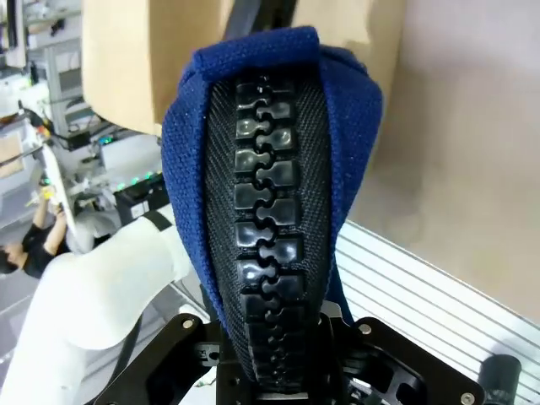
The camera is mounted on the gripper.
### Tell me the distance from the camera to the pouch at (270, 169).
Roughly 6.2 cm

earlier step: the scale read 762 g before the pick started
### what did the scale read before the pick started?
the scale read 762 g.

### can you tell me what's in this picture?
a blue fabric item with a chunky black zipper is held up close by a black gripper, with a white robot arm, a cardboard box and a cluttered workspace behind it.

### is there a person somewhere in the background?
yes, over on the left

### am i right that pixel (202, 72) is further from camera than pixel (479, 210)
Nope

